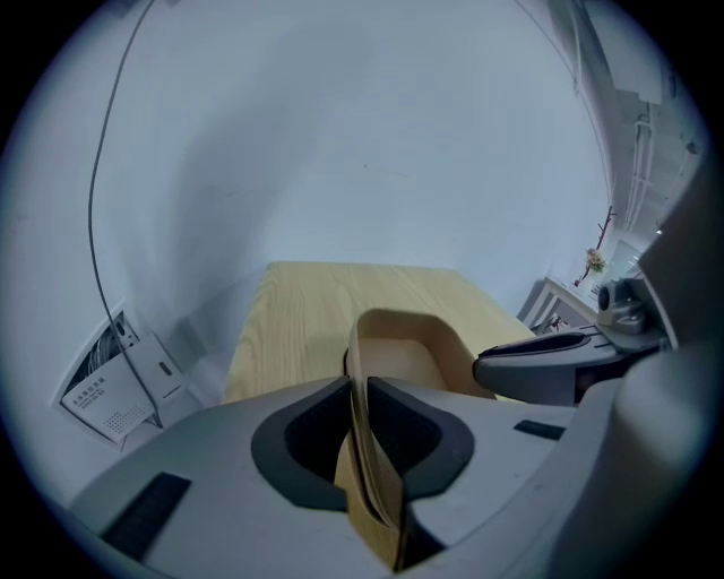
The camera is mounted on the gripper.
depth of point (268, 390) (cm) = 15.0
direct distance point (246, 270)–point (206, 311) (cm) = 19.0
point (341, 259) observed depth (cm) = 43.8
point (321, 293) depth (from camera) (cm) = 31.4
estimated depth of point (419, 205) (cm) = 41.4
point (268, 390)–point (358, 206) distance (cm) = 39.0
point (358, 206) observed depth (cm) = 38.0
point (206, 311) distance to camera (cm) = 38.9
